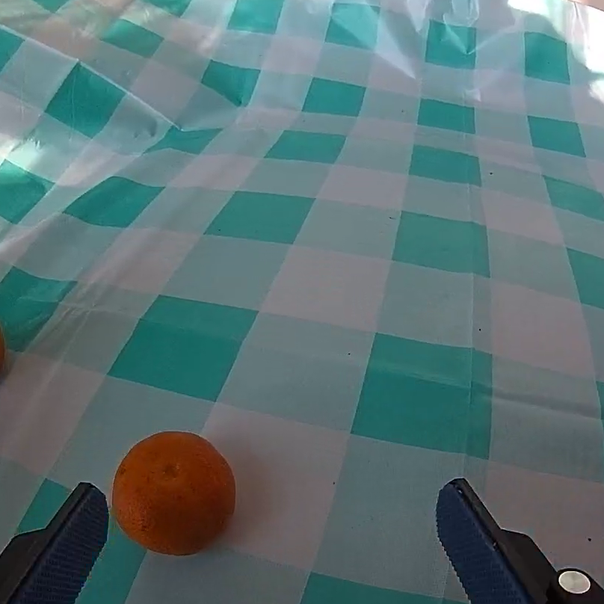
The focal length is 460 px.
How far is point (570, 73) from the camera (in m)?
0.343
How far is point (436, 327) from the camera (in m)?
0.208
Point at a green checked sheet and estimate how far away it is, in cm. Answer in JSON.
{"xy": [385, 229], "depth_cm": 26.2}
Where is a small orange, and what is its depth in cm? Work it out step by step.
Pixel: (173, 485)
Endpoints: (123, 459), (224, 526)
Apparent span = sqrt((224 - 123)^2 + (526 - 459)^2) = 121 px
Real span ≈ 3.8 cm
Depth = focal length * real span / apparent span = 460 * 3.8 / 121 = 14.4 cm
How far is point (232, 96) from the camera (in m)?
0.410
